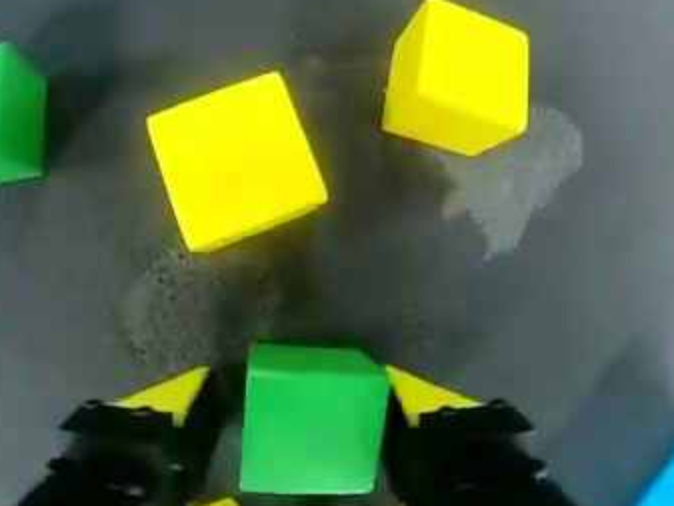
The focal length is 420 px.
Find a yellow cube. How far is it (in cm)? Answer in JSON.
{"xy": [233, 155], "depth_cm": 7.8}
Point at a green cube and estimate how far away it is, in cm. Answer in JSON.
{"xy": [313, 401], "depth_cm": 7.9}
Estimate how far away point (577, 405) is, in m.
0.112
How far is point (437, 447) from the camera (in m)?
0.068
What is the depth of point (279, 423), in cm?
7.7
